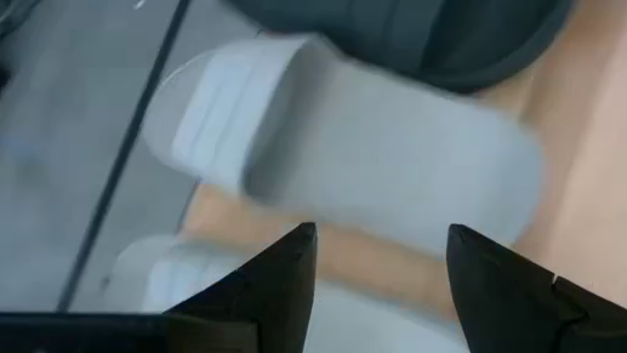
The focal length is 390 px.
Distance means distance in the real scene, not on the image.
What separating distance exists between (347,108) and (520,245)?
0.134m

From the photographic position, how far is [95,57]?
6.449ft

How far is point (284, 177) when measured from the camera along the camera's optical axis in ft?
0.764

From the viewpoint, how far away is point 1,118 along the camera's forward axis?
218.5cm

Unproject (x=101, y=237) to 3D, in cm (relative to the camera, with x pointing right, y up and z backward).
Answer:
(-86.3, -24.8, -167.0)

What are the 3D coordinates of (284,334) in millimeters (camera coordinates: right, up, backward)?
(-5, -30, -75)

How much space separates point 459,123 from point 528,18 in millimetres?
64

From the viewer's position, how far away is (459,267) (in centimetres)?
9.2

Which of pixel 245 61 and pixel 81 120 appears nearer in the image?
pixel 245 61

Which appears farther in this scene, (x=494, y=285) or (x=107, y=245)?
(x=107, y=245)

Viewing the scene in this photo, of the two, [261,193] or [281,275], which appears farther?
[261,193]

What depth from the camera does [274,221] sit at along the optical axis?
26.3 cm

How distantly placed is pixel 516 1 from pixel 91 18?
91.46 inches

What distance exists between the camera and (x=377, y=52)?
0.210 metres

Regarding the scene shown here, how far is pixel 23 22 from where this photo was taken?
230.6 cm

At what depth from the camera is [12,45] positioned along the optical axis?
7.539 feet

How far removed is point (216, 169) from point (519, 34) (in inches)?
6.85

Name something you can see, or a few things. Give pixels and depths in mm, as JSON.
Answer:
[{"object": "grey slide", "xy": [353, 159], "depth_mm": 218}]
